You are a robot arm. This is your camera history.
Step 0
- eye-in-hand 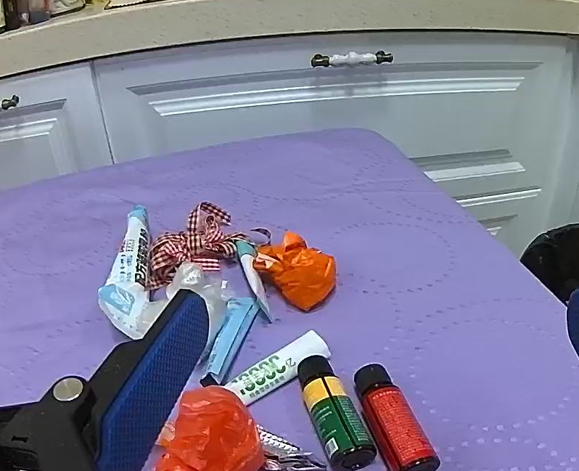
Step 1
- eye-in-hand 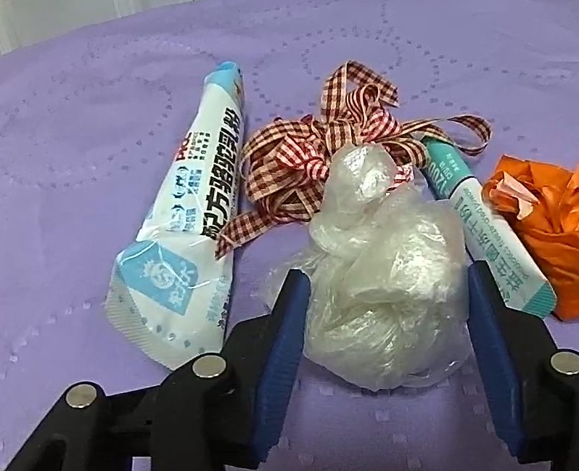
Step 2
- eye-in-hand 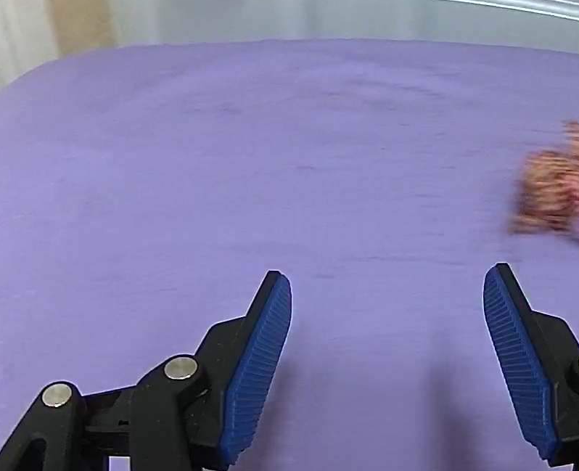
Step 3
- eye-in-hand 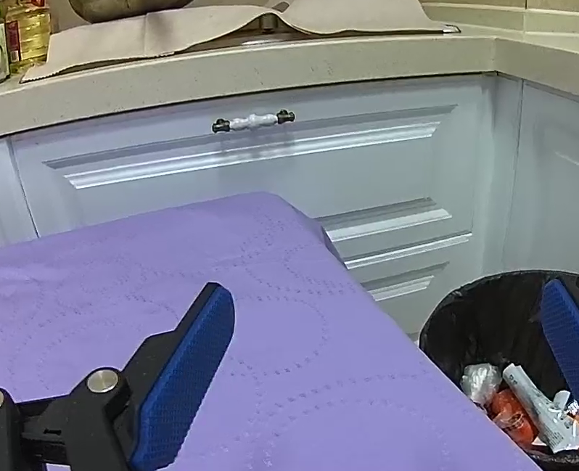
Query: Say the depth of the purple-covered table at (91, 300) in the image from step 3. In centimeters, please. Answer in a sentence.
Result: The z-distance from the camera to the purple-covered table at (91, 300) in the image from step 3 is 40.3 cm.
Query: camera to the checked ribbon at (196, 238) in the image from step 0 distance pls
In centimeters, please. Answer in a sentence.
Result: Looking through the camera, the checked ribbon at (196, 238) in the image from step 0 is about 35.3 cm away.
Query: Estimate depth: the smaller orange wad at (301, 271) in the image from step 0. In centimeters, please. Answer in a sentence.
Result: The estimated depth of the smaller orange wad at (301, 271) in the image from step 0 from the camera is 29.7 cm.
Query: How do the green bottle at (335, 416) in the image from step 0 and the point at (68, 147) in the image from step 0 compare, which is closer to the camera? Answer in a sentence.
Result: For the green bottle at (335, 416) in the image from step 0 versus the point at (68, 147) in the image from step 0, closer to the camera is the green bottle at (335, 416) in the image from step 0.
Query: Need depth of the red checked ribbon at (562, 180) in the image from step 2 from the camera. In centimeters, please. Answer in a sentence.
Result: The image puts the red checked ribbon at (562, 180) in the image from step 2 at a depth of 19.0 cm.
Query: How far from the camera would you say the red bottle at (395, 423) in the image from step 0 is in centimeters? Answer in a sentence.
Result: Judging by eye, the red bottle at (395, 423) in the image from step 0 is 20.9 cm from the camera.
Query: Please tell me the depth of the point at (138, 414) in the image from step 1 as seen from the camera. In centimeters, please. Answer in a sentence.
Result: The image puts the point at (138, 414) in the image from step 1 at a depth of 8.1 cm.
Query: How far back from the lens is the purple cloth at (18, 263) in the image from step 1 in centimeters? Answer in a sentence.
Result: The purple cloth at (18, 263) in the image from step 1 is at a depth of 18.2 cm.
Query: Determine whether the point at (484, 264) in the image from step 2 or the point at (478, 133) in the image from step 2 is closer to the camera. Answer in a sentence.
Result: When the point at (484, 264) in the image from step 2 and the point at (478, 133) in the image from step 2 are compared by distance to the camera, the closer is the point at (484, 264) in the image from step 2.
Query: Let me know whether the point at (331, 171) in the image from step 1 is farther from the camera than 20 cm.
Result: No.
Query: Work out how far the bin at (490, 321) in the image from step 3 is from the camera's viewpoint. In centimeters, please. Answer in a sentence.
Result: From the lens, the bin at (490, 321) in the image from step 3 is about 49.3 cm away.
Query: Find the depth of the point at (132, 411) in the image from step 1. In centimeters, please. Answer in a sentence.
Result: Relative to the camera, the point at (132, 411) in the image from step 1 sits at a depth of 8.2 cm.
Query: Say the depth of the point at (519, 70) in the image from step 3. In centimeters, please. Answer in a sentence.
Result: The depth of the point at (519, 70) in the image from step 3 is 57.9 cm.
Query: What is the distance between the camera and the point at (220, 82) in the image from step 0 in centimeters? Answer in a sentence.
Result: The distance from the camera to the point at (220, 82) in the image from step 0 is 62.3 cm.
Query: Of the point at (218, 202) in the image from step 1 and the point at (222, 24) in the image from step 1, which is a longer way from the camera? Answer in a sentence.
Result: Of the point at (218, 202) in the image from step 1 and the point at (222, 24) in the image from step 1, the one with the larger depth is the point at (222, 24) in the image from step 1.
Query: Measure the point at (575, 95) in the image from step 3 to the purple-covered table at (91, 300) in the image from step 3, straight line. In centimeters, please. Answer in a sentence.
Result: The point at (575, 95) in the image from step 3 and the purple-covered table at (91, 300) in the image from step 3 sit about 64.2 cm from each other.
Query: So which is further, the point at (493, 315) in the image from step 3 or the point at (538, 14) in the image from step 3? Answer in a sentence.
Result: Of the point at (493, 315) in the image from step 3 and the point at (538, 14) in the image from step 3, the more distant from the viewpoint is the point at (538, 14) in the image from step 3.
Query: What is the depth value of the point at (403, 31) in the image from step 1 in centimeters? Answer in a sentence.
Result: The camera sees the point at (403, 31) in the image from step 1 at a depth of 25.1 cm.
